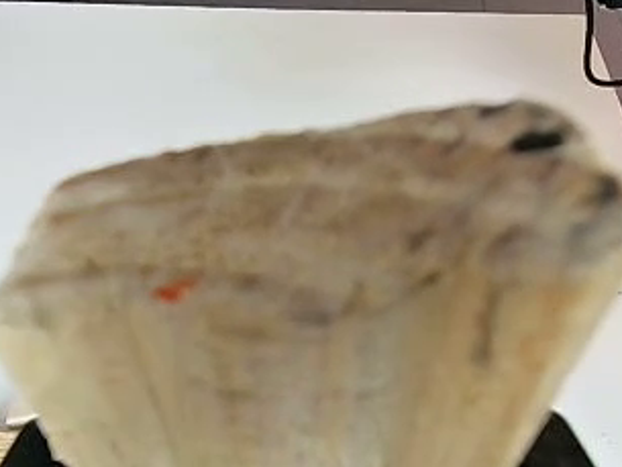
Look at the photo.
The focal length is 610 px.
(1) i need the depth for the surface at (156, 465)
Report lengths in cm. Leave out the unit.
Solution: 5.7
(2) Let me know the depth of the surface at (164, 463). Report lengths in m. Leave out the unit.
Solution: 0.057
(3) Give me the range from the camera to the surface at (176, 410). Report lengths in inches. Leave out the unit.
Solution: 2.1
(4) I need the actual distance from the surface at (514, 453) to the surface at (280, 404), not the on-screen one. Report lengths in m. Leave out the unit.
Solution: 0.026
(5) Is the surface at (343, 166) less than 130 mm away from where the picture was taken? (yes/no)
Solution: Yes.
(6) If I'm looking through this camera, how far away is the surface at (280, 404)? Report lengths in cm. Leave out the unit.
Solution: 5.3
